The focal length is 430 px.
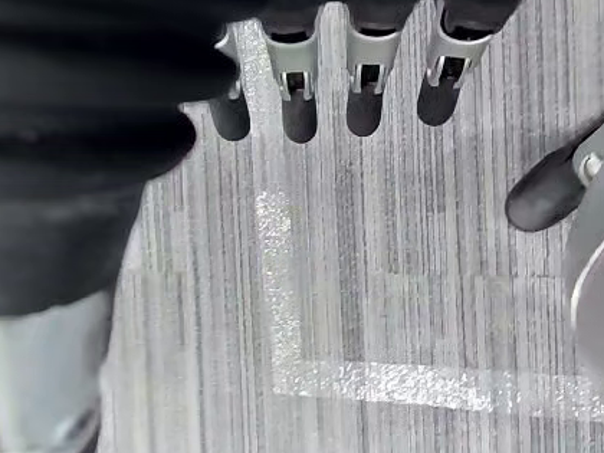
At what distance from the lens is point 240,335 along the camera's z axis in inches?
26.79

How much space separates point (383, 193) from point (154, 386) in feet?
1.66

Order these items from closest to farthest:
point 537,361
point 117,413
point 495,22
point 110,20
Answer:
point 110,20
point 495,22
point 537,361
point 117,413

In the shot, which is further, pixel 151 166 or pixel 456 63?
pixel 456 63

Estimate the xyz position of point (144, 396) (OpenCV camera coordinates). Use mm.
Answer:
(-271, 290, 758)

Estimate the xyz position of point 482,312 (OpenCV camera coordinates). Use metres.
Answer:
(0.227, 0.108, 0.561)

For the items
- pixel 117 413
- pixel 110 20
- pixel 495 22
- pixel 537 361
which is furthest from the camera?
pixel 117 413

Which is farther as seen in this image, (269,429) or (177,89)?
(269,429)

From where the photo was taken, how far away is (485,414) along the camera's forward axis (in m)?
0.57

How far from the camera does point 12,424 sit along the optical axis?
0.224ft

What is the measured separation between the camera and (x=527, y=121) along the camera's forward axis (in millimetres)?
519

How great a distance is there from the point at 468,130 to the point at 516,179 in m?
0.08

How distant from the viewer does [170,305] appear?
0.70 metres

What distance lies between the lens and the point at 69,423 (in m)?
0.07

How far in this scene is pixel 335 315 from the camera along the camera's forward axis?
625 millimetres

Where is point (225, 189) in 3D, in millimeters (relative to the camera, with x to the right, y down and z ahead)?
(-113, -55, 632)

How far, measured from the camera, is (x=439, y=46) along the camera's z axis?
12.6 centimetres

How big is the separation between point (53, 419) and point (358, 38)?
11.8 cm

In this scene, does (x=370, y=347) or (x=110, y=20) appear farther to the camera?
(x=370, y=347)

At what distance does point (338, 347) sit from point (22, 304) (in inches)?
23.43

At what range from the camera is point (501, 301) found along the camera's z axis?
0.55 metres

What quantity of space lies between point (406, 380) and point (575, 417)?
0.20 metres

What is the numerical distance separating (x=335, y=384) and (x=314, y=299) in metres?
0.12
